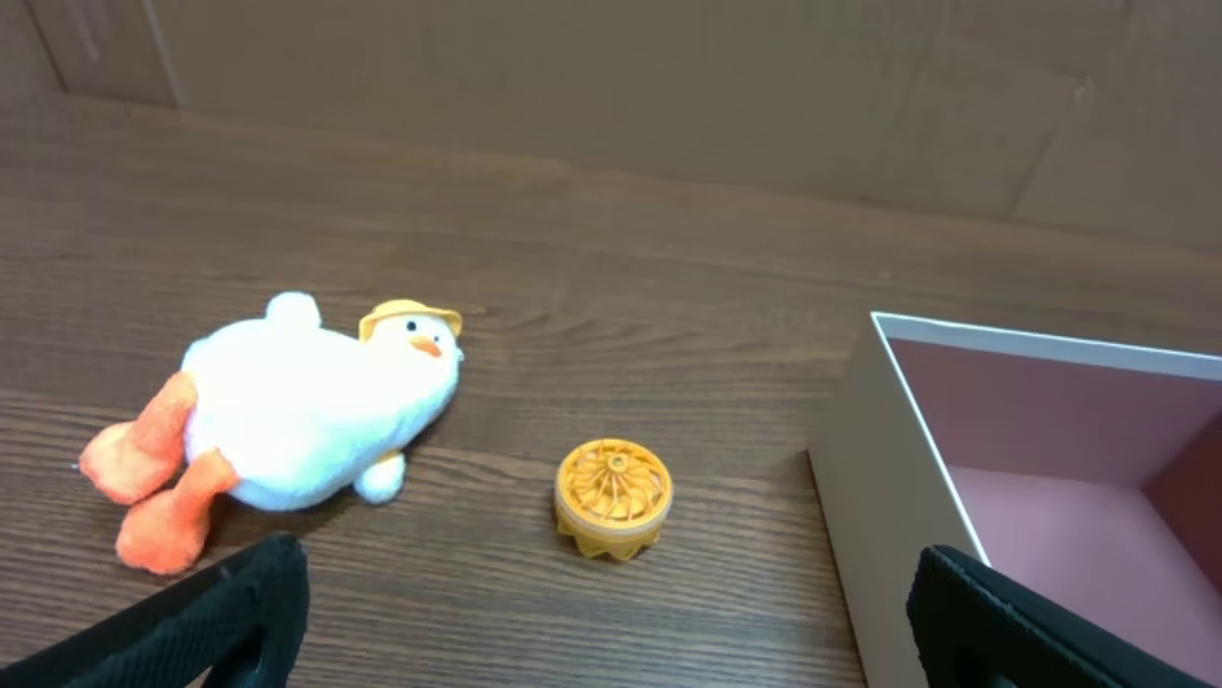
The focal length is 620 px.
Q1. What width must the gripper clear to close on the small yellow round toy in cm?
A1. 5.0 centimetres

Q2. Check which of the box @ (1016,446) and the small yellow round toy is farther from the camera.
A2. The box

